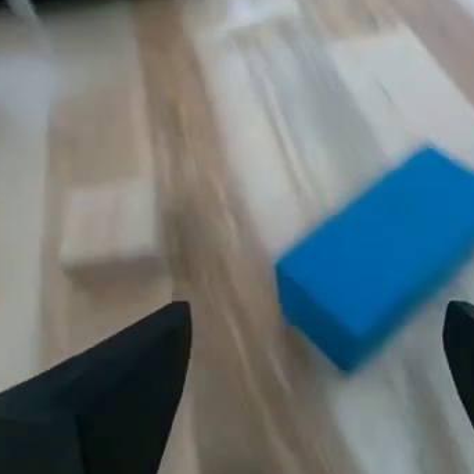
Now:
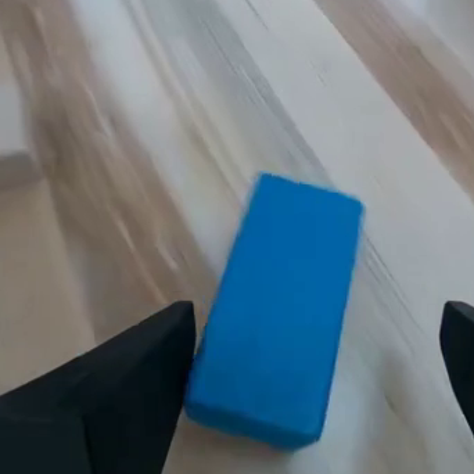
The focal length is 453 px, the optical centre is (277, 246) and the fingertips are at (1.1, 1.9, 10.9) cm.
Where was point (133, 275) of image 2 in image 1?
[243, 388]
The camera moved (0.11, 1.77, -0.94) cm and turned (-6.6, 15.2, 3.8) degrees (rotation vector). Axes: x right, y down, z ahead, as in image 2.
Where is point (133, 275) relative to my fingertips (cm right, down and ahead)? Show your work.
Same point in image 1: (243, 388)
Lens distortion: small
With the camera's turn undone = (243, 388) rotated by (6.6, -15.2, -3.8) degrees = (128, 344)
Shift in y = 344 - 275 = 69 px
Pixels from centre = 344 - 246 = 98 px
Depth = (focal length * move down - pixels from centre * move ahead) / shift = (453 * 1.77 - 98 * (-0.94)) / 69 = (801.81 - (-92.12)) / 69 = 893.93 / 69 = 13.0 cm
Right of the camera = (x - centre x) * depth / focal length = (133 - 277) * 13.0 / 453 = -4.1 cm
Down from the camera = (y - centre y) * depth / focal length = (275 - 246) * 13.0 / 453 = 0.8 cm
From the fingertips = (right, down, depth) - fingertips = (-4.1, 0.8, 13.0) - (1.1, 1.9, 10.9) = (-5.2, -1.1, 2.1) cm
Between the fingers? no
